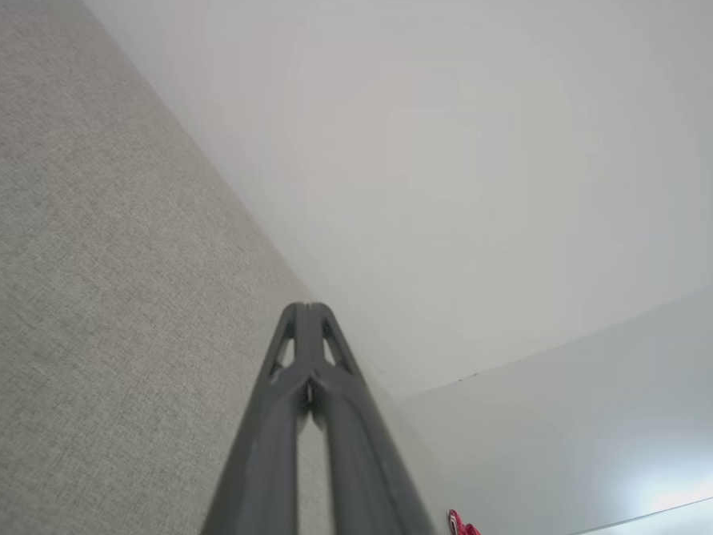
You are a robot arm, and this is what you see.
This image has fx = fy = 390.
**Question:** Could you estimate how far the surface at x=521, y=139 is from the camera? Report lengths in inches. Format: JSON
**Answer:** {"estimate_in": 20.6}

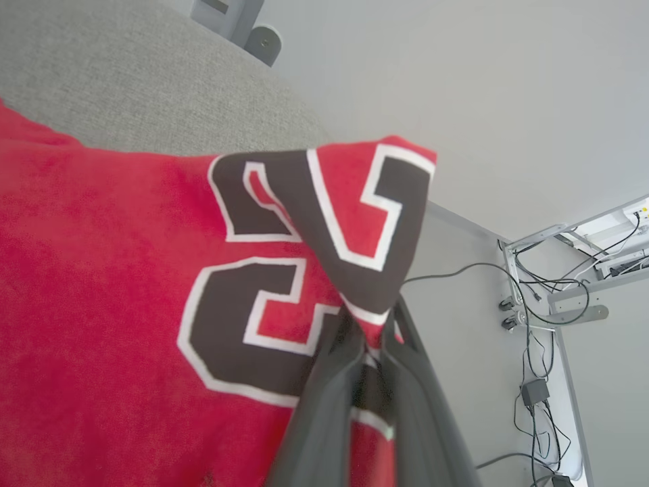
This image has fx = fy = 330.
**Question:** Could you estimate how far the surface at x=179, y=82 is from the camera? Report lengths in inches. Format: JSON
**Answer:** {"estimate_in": 10.1}

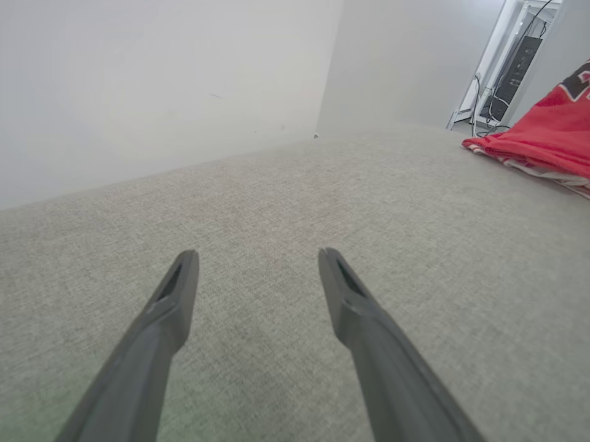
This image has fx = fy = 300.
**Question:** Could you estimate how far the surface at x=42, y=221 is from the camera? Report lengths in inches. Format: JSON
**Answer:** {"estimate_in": 6.6}

